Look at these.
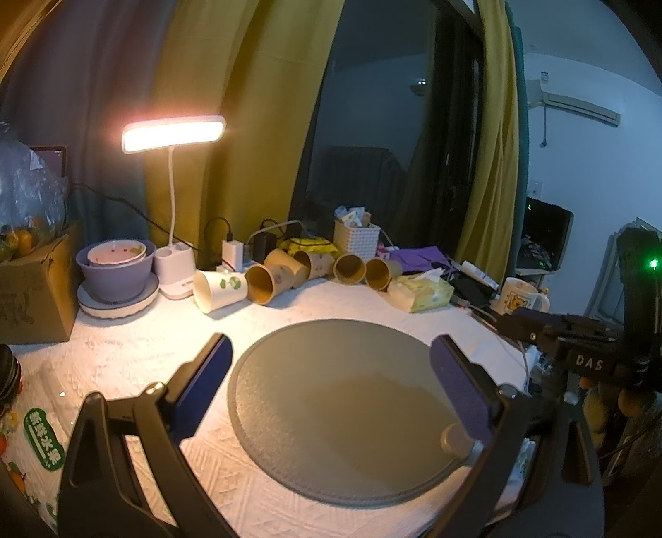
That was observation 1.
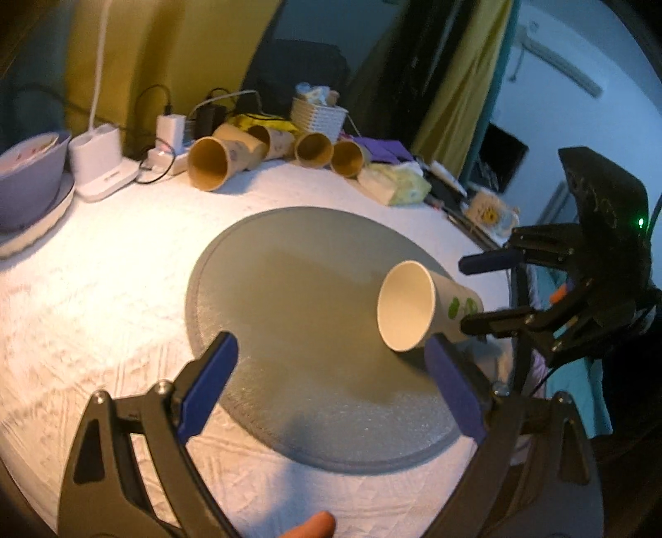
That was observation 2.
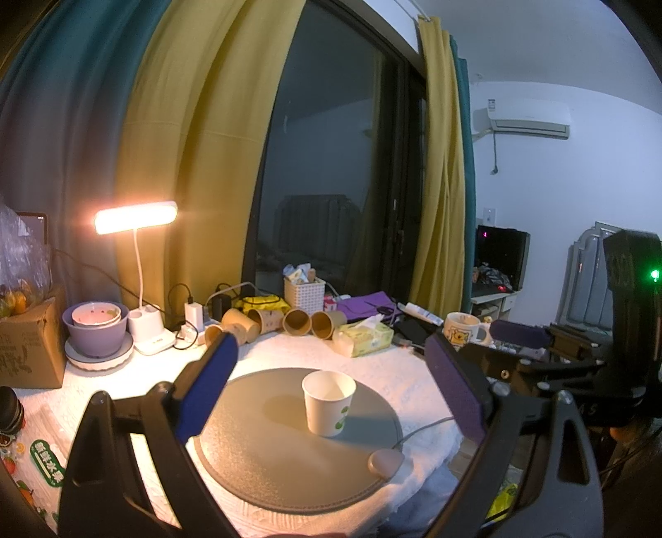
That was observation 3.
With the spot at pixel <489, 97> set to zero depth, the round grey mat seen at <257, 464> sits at -54.0in.
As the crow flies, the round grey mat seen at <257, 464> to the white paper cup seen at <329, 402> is 5.0in.
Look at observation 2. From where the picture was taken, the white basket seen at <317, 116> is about 18.3in away.
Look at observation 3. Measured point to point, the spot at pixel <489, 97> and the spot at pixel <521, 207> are 42.8in apart.
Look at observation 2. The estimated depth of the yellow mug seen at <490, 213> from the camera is 19.2in.
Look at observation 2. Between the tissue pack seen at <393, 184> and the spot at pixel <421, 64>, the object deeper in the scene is the spot at pixel <421, 64>.
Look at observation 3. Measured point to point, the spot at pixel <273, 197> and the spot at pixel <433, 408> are 28.6in apart.
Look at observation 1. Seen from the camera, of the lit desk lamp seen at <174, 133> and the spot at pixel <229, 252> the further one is the spot at pixel <229, 252>.
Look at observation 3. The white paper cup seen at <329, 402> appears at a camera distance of 11.1in.
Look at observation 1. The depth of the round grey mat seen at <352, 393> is 11.0in.
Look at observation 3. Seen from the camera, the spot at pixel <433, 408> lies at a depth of 14.6in.
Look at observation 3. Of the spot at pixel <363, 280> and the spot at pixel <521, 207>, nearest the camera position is the spot at pixel <363, 280>.
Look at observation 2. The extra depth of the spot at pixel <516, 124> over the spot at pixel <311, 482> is 50.0in.
